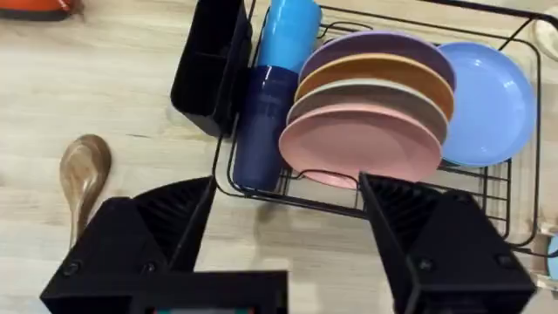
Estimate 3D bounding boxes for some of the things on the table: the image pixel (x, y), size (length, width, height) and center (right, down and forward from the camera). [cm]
wooden spoon: [85, 164], [14.3, 6.2, 2.0], [-26.2, 4.1, 44.2] cm

